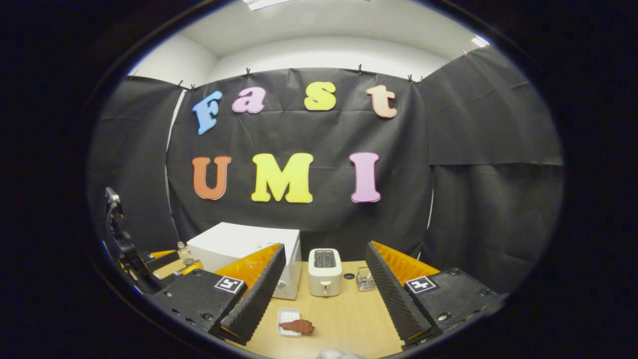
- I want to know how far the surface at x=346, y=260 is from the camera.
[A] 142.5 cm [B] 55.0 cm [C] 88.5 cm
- C
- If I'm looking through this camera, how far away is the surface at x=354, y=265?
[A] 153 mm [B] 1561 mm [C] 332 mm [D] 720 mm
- D
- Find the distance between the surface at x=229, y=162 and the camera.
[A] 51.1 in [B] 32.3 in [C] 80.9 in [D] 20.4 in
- B
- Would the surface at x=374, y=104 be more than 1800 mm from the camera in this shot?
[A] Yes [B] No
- B
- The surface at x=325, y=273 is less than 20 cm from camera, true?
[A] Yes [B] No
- B
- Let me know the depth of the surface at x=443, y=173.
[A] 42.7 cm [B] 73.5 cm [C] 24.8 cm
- B
